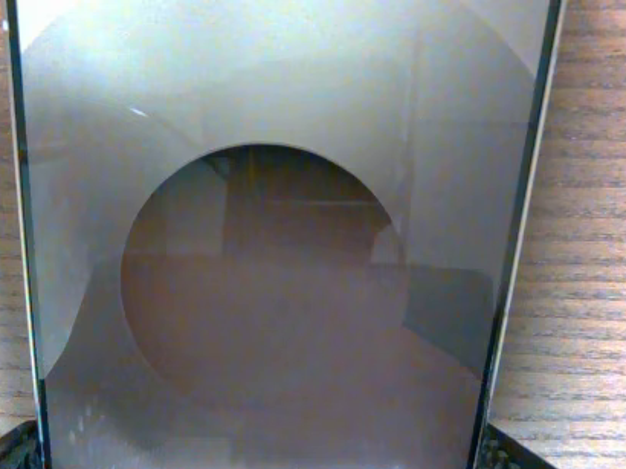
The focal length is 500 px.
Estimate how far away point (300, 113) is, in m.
0.077
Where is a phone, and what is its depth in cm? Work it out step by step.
Pixel: (275, 147)
Edge pixels: (26, 274), (513, 274)
Span in the image = 513 - 26 = 487 px
Real span ~ 8.4 cm
Distance = focal length * real span / span in the image = 500 * 8.4 / 487 = 8.6 cm
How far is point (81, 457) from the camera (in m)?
0.093
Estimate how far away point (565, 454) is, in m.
0.095
